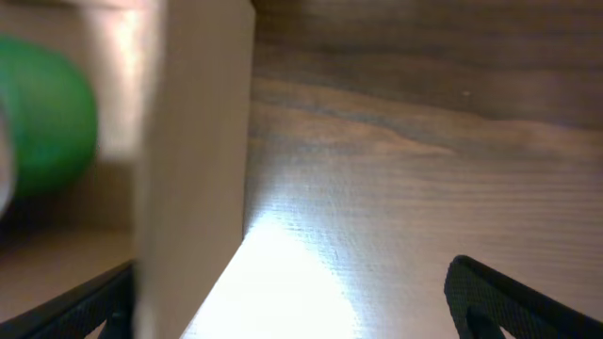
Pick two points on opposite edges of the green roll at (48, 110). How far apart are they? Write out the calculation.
Real span ≈ 7.7 cm
Endpoints: (38, 46), (61, 186)
Span in pixels = √((61 - 38)² + (186 - 46)²) = 142 px
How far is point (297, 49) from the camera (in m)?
0.166
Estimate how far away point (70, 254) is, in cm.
16.0
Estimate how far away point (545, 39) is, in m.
0.155
